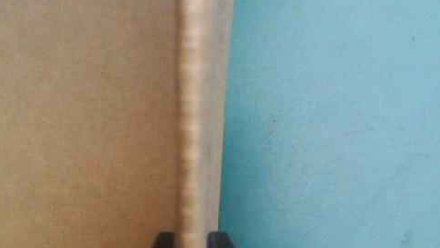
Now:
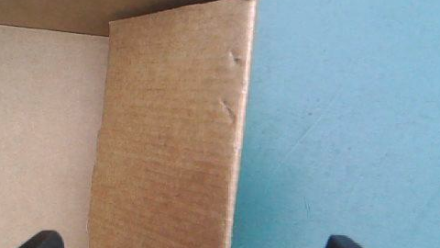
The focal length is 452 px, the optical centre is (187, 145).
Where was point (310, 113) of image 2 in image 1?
[274, 120]
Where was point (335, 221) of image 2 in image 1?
[291, 211]
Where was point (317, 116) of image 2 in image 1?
[280, 122]
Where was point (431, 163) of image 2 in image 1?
[374, 166]
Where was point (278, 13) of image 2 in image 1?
[253, 42]
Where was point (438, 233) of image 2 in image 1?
[380, 227]
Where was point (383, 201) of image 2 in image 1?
[333, 196]
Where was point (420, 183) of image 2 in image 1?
[364, 183]
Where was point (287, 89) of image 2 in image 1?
[257, 100]
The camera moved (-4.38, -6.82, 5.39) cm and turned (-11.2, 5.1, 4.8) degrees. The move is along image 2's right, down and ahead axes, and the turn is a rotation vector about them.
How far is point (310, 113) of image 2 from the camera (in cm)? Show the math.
Same point in image 1: (274, 120)
Lens distortion: small
Corrected for the turn = (274, 120) rotated by (11.2, -5.1, -4.8) degrees = (229, 24)
Shift in y = 24 - 113 = -89 px
Pixels from centre = 24 - 145 = -121 px
Depth = (focal length * move down - pixels from centre * move ahead) / shift = (452 * (-6.82) - (-121) * 5.39) / (-89) = (-3082.64 - (-652.19)) / (-89) = -2430.45 / (-89) = 27.3 cm
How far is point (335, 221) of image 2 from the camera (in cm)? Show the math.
Same point in image 1: (291, 211)
Lens distortion: small
Corrected for the turn = (291, 211) rotated by (11.2, -5.1, -4.8) degrees = (250, 115)
Shift in y = 115 - 221 = -106 px
Pixels from centre = 115 - 145 = -30 px
Depth = (focal length * move down - pixels from centre * move ahead) / shift = (452 * (-6.82) - (-30) * 5.39) / (-106) = (-3082.64 - (-161.7)) / (-106) = -2920.94 / (-106) = 27.6 cm
